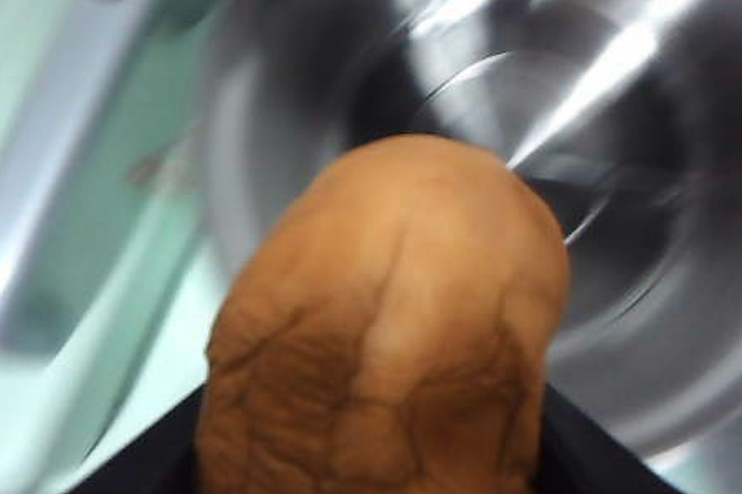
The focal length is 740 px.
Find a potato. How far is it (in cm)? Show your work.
Pixel: (382, 387)
Edges: (209, 360), (541, 411)
Span in the image = √((541 - 209)² + (411 - 360)²) = 336 px
Real span ≈ 4.1 cm
Distance from the camera = focal length · real span / span in the image = 740 · 4.1 / 336 = 9.0 cm
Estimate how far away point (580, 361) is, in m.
0.188
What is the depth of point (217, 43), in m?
0.175
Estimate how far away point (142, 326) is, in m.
0.257
